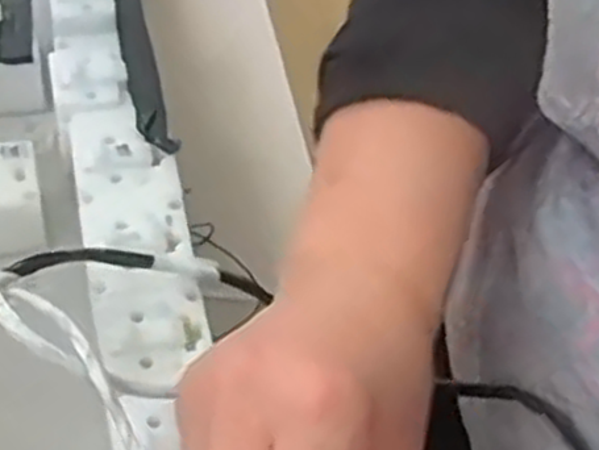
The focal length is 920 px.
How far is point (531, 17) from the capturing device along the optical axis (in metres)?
0.332

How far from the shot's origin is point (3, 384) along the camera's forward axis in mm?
380

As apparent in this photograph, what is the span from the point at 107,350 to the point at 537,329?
0.573 ft

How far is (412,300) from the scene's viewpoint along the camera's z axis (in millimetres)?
299

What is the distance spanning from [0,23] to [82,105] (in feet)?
0.206

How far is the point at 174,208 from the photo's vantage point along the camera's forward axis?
0.398 m

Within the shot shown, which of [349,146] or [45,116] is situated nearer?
[349,146]

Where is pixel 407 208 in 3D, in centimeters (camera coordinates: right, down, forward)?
(3.4, -0.5, 31.1)

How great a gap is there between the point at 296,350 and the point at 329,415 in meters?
0.021

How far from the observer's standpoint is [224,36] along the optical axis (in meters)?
0.650

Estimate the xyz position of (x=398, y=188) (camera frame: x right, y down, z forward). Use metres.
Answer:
(0.031, -0.011, 0.315)

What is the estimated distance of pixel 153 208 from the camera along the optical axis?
396mm

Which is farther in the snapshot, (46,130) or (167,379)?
(46,130)

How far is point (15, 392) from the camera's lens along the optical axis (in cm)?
37.9

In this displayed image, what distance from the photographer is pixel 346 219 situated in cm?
31.2

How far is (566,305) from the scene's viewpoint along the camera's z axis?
1.189 ft

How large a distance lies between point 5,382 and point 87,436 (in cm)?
4.4

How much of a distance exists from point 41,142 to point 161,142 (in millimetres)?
78

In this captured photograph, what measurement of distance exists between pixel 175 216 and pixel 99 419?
3.64 inches

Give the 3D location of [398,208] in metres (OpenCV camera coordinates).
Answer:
(0.031, -0.005, 0.310)
